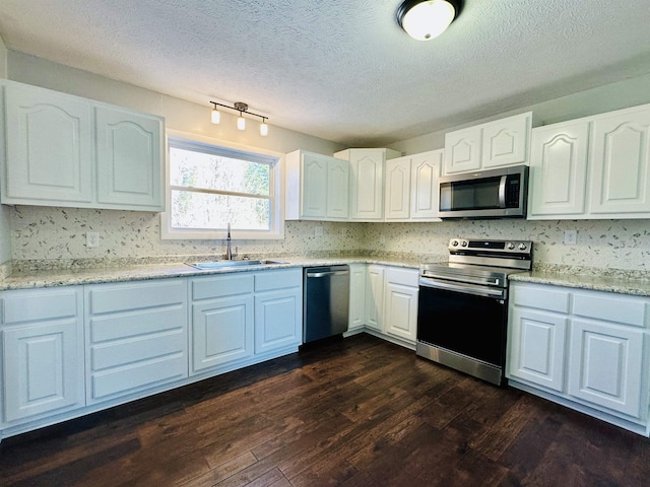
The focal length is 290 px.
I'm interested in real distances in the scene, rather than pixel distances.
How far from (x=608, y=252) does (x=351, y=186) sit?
97.4 inches

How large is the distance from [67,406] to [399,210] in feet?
10.8

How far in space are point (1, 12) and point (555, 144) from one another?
3735 mm

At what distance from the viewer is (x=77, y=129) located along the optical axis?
1.99 metres

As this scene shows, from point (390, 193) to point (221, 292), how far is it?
2239 millimetres

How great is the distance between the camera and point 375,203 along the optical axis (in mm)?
3635

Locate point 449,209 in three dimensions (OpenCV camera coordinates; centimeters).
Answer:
(123, -34, 290)

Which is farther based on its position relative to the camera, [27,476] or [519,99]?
[519,99]

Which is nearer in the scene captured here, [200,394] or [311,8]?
[311,8]

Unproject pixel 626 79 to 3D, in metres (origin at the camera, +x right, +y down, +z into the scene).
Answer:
(2.30, -1.25, 2.25)

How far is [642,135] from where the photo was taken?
1964 mm

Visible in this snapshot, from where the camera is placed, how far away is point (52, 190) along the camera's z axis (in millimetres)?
1931

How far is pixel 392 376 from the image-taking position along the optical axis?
2.51 meters

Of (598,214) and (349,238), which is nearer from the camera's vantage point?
(598,214)

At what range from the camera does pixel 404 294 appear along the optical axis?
3088 millimetres

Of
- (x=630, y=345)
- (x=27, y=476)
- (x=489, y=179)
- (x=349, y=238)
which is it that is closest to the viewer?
(x=27, y=476)

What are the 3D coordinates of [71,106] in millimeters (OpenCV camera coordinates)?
(-1688, -917, 1961)

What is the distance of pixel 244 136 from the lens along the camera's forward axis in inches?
123

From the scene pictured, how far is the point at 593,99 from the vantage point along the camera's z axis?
239cm

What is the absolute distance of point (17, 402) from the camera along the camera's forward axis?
1.69 meters

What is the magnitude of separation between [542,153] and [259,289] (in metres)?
2.62

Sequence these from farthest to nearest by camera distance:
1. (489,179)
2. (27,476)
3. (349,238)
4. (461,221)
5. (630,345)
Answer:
(349,238), (461,221), (489,179), (630,345), (27,476)

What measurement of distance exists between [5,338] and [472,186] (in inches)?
139
